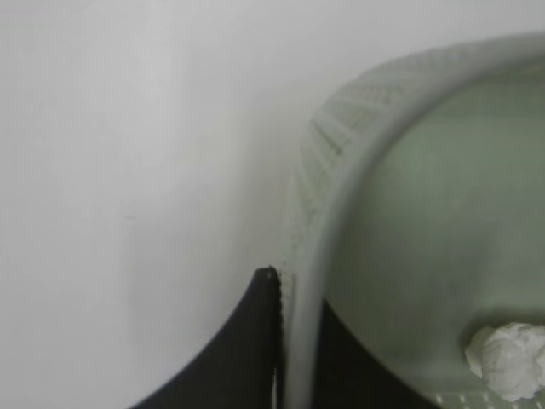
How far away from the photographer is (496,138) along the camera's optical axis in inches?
6.47

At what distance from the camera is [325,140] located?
174mm

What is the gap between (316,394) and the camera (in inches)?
2.51

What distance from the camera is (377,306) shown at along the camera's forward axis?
17.8 cm

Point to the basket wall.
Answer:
[341,170]

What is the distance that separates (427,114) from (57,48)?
14.5 cm

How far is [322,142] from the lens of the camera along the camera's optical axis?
0.575 feet

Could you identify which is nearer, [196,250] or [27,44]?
[27,44]

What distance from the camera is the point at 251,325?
8.6 centimetres

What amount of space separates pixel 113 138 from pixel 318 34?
95 millimetres

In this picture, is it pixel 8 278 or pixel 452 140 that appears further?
pixel 8 278

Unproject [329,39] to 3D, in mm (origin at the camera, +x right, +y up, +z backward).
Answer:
(24, 63, -175)

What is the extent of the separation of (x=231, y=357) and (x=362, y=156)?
0.109 meters

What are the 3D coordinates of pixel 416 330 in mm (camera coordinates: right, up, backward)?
(62, -60, -182)

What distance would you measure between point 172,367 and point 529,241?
0.560 feet

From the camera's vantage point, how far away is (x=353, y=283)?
17.5cm

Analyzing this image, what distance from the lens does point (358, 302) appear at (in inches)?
6.97
